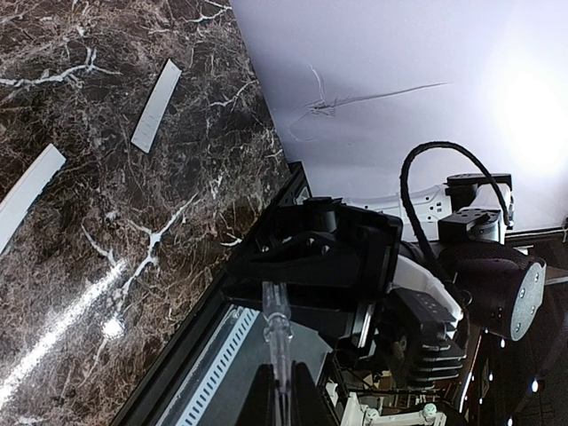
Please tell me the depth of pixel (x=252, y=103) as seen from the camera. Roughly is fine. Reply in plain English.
The distance from the camera to pixel (x=252, y=103) is 59 cm.
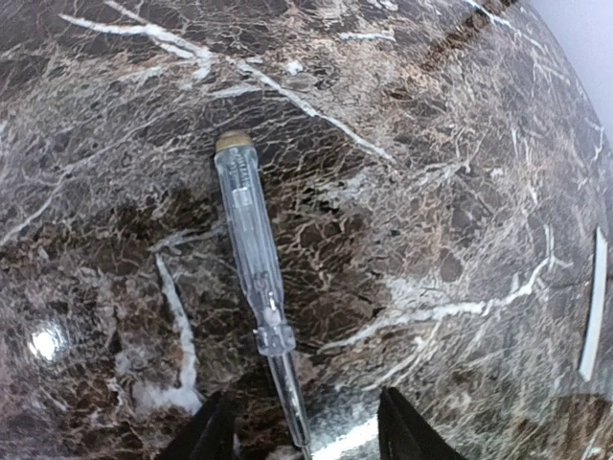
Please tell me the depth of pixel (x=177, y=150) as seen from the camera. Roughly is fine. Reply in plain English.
The distance from the camera to pixel (x=177, y=150) is 11 cm.
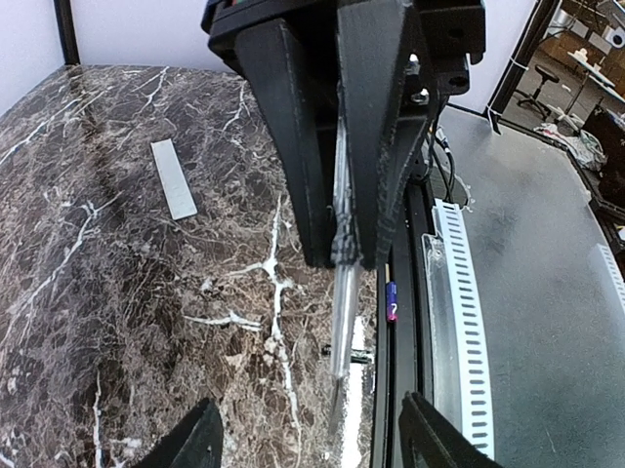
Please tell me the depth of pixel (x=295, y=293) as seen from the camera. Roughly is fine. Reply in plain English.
The distance from the camera to pixel (x=295, y=293) is 32 cm.
